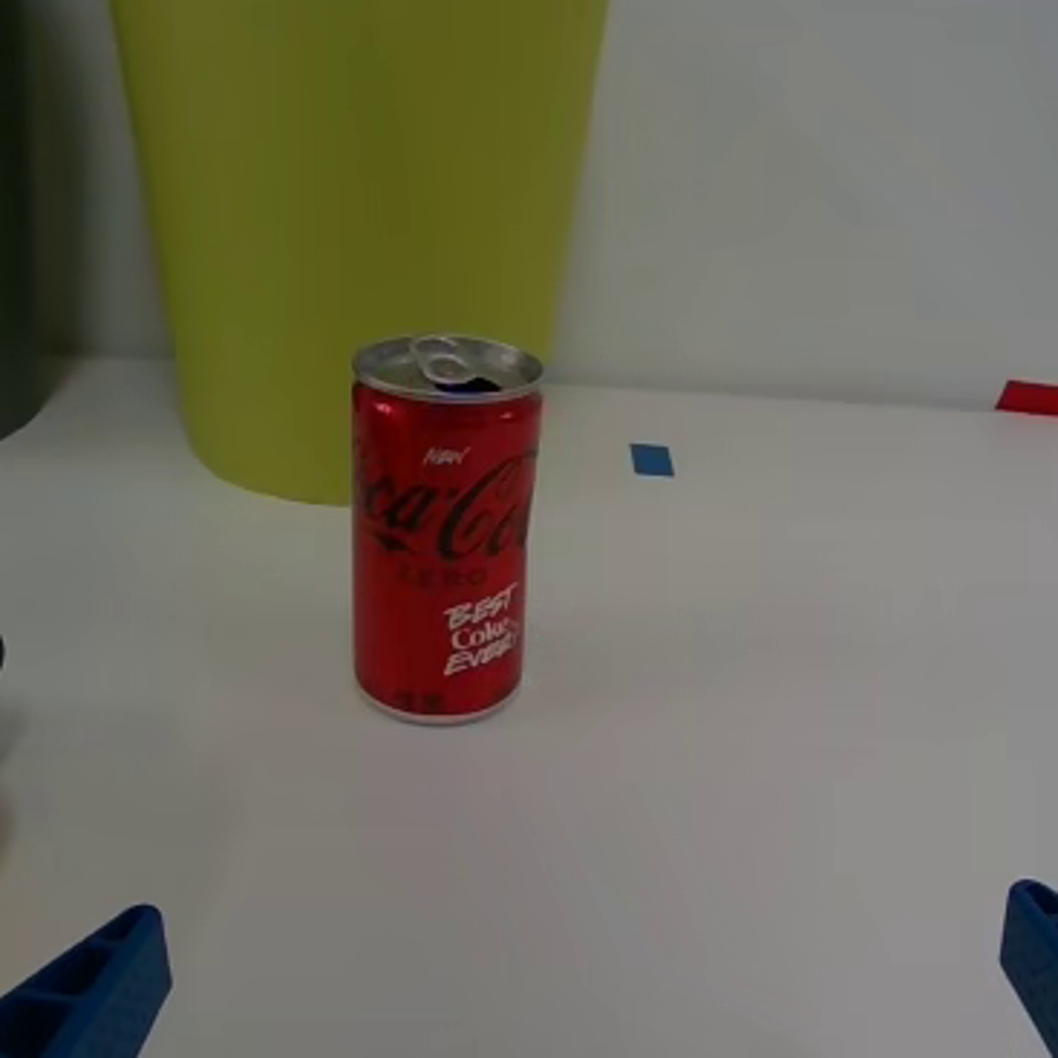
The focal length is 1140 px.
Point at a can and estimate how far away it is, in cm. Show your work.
Position in the image: (445, 531)
Edge pixels: (446, 338), (446, 722)
Apparent size = 722 − 338 = 384 px
Actual size ≈ 11.1 cm
Distance = focal length × actual size ÷ apparent size = 1140 × 11.1 ÷ 384 = 33.0 cm
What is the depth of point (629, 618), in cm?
40.8
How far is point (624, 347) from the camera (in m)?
0.630
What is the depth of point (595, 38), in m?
0.436
